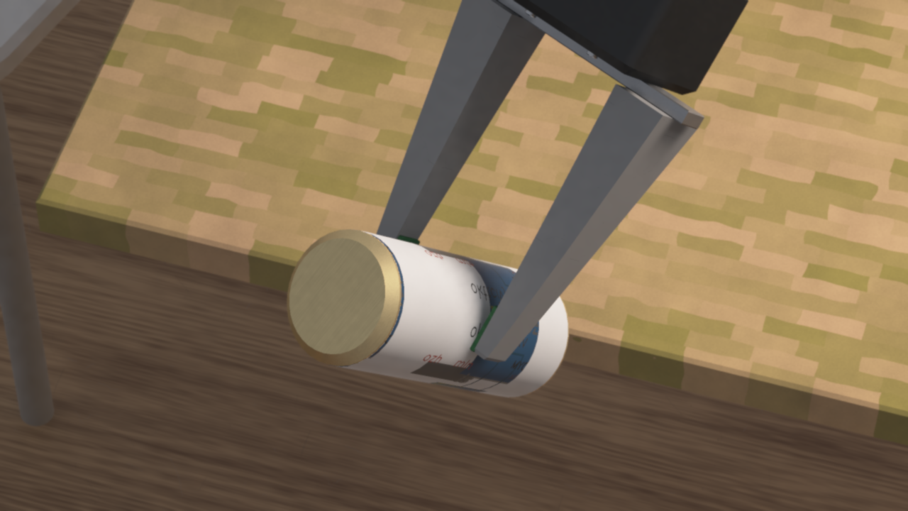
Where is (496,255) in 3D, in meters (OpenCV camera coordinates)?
(0.022, 0.000, 1.660)

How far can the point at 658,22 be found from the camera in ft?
4.016

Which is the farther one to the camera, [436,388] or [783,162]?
[436,388]

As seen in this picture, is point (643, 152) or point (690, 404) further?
point (690, 404)

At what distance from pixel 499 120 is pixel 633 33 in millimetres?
489

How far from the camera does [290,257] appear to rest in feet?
5.441

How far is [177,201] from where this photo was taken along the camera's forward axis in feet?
5.511

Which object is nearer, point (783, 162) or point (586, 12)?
point (586, 12)

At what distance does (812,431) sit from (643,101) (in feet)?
4.784

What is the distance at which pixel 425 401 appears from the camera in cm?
268.0

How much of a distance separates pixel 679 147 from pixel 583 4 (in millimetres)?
68

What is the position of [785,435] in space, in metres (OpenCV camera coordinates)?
(0.274, 0.149, 2.662)

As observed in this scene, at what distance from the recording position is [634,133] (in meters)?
1.238

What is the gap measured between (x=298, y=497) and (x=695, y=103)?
976mm

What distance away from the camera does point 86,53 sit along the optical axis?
2907 mm

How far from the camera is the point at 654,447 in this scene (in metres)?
2.654

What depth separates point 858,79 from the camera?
5.685ft
